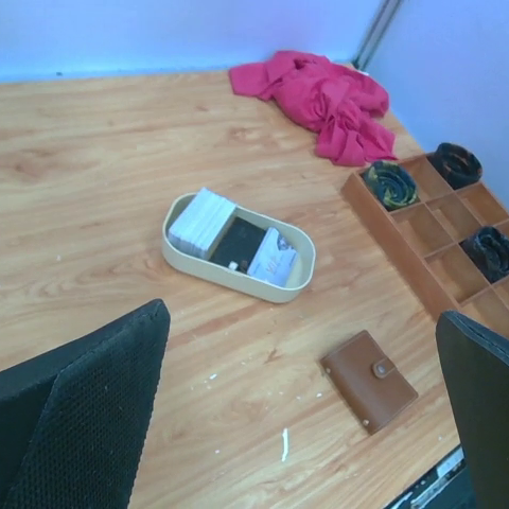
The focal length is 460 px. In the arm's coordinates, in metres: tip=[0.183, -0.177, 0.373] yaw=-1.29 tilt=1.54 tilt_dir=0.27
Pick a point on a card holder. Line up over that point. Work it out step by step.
Card holder: at (378, 392)
Going straight down, the gripper lands at: (168, 503)
Error right in the image ≈ 0.215 m
Error up in the image ≈ 0.134 m
Image right, in the arm's axes = (cos(yaw), sin(yaw)) = (cos(-1.29), sin(-1.29)) = (0.277, -0.961)
Image up, in the arm's axes = (-sin(yaw), cos(yaw)) = (0.961, 0.277)
Move = error right · image right + error up · image up = 0.215 · (0.277, -0.961) + 0.134 · (0.961, 0.277) = (0.188, -0.169) m
Goal = tip + move = (0.183, -0.177) + (0.188, -0.169) = (0.371, -0.346) m
Length of the move = √(0.188² + (-0.169)²) = 0.253 m
Lined up already (within 0.02 m)? 0.253 ≥ 0.02, so no
